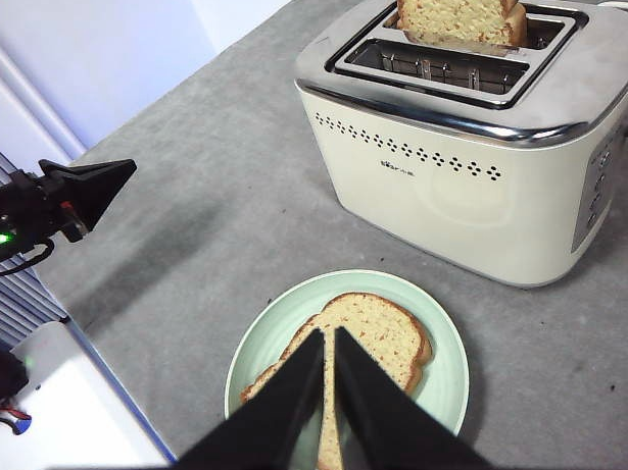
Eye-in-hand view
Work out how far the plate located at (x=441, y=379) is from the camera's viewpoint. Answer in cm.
about 36.6 cm
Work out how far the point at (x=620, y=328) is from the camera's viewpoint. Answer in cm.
about 35.5 cm
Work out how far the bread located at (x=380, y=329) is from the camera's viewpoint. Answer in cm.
about 38.7 cm
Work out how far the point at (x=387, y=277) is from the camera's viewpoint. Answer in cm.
about 42.2 cm
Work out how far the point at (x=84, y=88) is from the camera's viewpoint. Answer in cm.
about 123.3 cm
